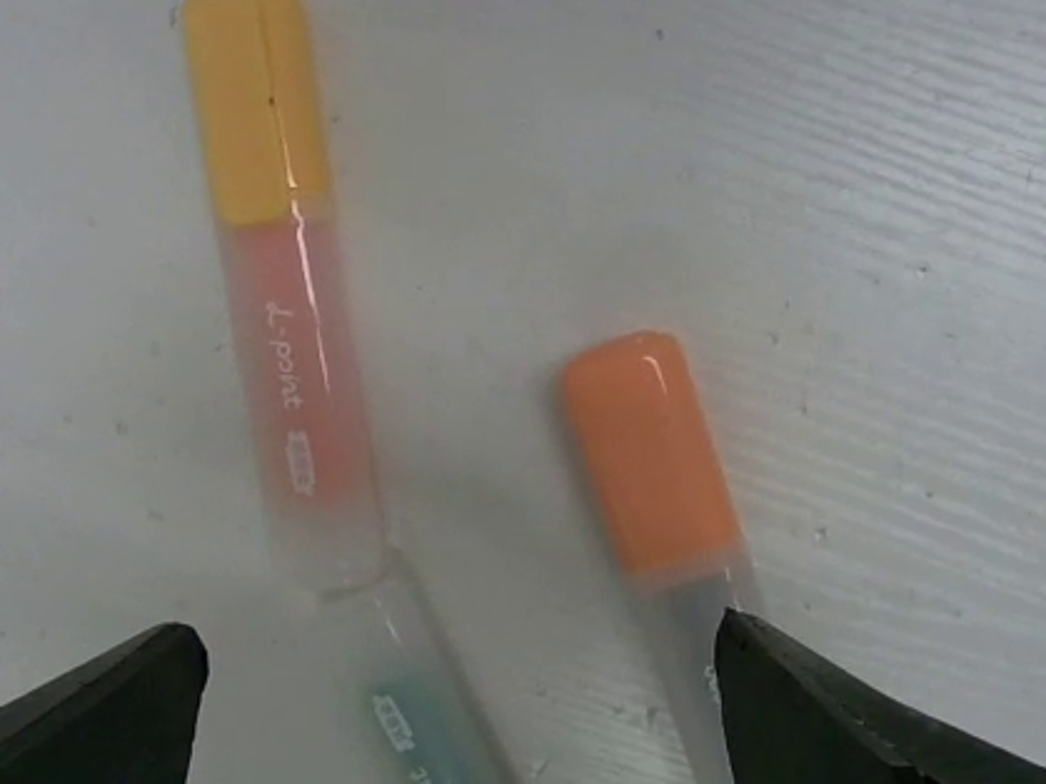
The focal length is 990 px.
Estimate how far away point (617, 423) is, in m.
0.18
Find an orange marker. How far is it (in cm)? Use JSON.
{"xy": [632, 408], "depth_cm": 18.0}
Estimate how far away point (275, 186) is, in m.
0.19
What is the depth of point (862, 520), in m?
0.19
